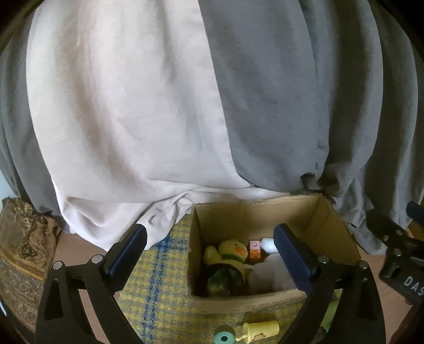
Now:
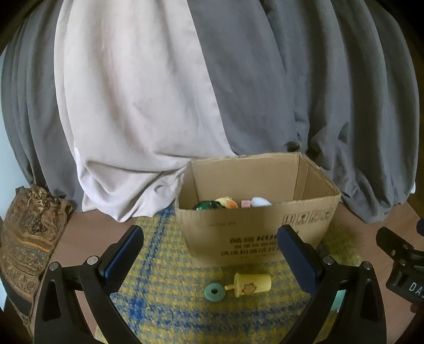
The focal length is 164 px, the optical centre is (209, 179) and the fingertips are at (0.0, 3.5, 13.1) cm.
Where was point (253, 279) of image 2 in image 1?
[262, 328]
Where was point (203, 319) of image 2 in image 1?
out of view
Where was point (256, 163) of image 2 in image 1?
[272, 207]
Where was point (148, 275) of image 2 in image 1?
[153, 320]
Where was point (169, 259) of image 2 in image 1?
[173, 304]
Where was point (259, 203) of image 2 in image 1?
[270, 247]
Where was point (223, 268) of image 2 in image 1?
[231, 314]
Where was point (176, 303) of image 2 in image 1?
out of view
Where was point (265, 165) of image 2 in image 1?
[280, 209]
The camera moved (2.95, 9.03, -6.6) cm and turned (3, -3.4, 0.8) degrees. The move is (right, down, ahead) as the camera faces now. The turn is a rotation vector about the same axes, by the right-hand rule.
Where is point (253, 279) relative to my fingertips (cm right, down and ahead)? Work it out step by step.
In image 1: (262, 328)
Lens distortion: too large to triangulate
Depth by eye ≈ 21.1 cm
Right of the camera ≈ 6.7 cm
Down from the camera ≈ 15.5 cm
From the fingertips = (right, down, depth) - fingertips = (6.7, 15.5, 21.1) - (0.0, 3.5, 13.1) = (6.7, 12.0, 8.0) cm
Would the fingertips close on that exact spot? no
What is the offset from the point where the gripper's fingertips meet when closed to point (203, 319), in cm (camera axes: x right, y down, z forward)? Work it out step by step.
In image 1: out of view, so can't triangulate
Depth by eye ≈ 18.6 cm
Right of the camera ≈ -1.0 cm
Down from the camera ≈ 22.2 cm
From the fingertips = (right, down, depth) - fingertips = (-1.0, 22.2, 18.6) - (0.0, 3.5, 13.1) = (-1.0, 18.7, 5.5) cm
Would the fingertips close on that exact spot? no
